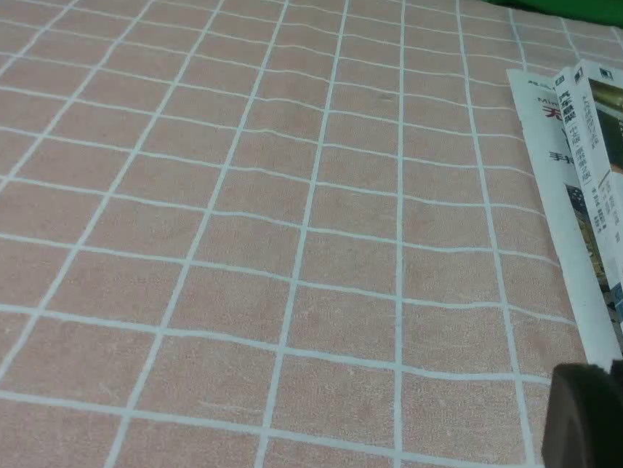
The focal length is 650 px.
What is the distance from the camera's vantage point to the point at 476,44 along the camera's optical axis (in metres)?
0.58

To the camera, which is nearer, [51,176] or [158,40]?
[51,176]

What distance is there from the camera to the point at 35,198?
36.4 cm

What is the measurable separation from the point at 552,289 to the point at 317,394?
0.467ft

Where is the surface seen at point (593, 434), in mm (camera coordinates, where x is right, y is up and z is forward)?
(40, -29, 92)

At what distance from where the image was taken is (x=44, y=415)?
26.2 centimetres

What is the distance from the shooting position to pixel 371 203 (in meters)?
0.39

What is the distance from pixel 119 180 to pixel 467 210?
0.20 m

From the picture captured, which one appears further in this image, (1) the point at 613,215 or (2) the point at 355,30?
(2) the point at 355,30

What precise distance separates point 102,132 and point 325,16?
254 millimetres

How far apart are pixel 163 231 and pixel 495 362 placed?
0.18m

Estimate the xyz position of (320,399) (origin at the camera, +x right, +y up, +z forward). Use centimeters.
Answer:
(0.4, -7.0, 27.6)

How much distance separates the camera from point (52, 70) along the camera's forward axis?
0.47m

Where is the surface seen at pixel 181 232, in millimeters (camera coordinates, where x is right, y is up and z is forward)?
(-68, 1, 351)

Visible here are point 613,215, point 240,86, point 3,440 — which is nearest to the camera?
point 3,440

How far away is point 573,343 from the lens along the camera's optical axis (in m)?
0.31

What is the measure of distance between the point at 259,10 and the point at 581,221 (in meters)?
0.34

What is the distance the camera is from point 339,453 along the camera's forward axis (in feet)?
0.84

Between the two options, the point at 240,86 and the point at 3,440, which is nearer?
the point at 3,440

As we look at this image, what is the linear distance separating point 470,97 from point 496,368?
0.27 meters

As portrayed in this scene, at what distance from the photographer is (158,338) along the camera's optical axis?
29.6 cm

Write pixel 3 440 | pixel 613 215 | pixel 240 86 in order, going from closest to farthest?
pixel 3 440 < pixel 613 215 < pixel 240 86

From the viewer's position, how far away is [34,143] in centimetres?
40.3
